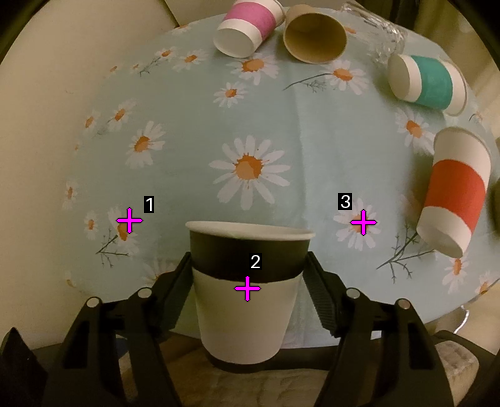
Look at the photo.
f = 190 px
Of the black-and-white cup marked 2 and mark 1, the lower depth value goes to the black-and-white cup marked 2.
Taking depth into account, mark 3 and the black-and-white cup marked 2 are 109 mm apart.
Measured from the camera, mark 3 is 132 mm away.
